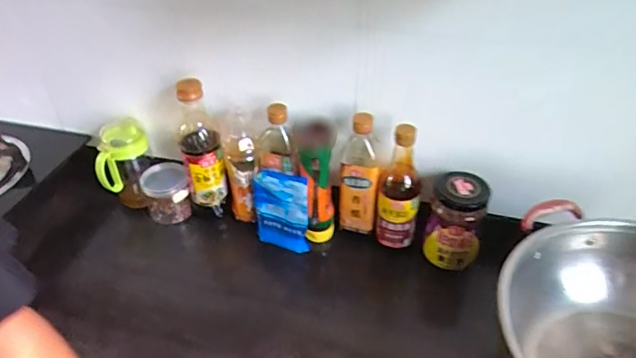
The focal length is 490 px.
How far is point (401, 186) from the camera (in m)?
0.755
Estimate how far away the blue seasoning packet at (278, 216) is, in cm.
83.1
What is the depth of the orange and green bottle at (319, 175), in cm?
81.5
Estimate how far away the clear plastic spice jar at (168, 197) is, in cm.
92.1
